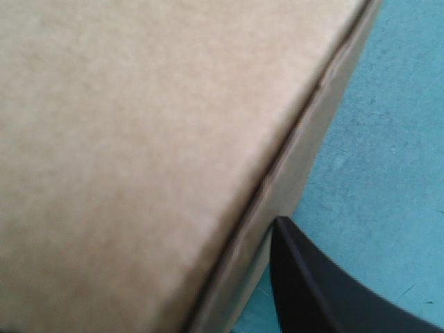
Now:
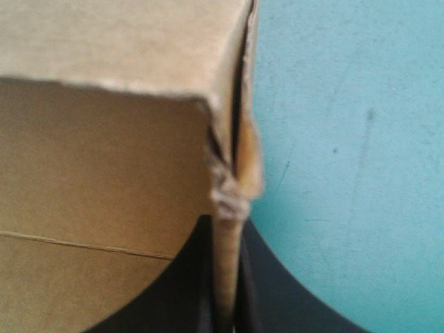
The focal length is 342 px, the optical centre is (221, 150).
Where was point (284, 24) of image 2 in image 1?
out of view
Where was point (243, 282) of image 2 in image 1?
on the gripper
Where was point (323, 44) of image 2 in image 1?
out of view
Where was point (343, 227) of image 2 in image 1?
out of view
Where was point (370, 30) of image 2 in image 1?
out of view
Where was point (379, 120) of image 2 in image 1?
out of view
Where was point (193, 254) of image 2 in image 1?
on the gripper
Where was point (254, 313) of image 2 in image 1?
on the gripper
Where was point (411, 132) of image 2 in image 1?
out of view
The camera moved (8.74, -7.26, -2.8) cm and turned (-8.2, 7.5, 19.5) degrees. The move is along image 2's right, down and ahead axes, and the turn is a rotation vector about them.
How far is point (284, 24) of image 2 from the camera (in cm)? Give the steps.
In image 1: out of view, so can't triangulate
Depth by eye ≈ 27.0 cm
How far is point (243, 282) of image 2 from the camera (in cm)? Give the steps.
In image 1: it moves with the camera, so can't triangulate
Depth by eye ≈ 8.0 cm
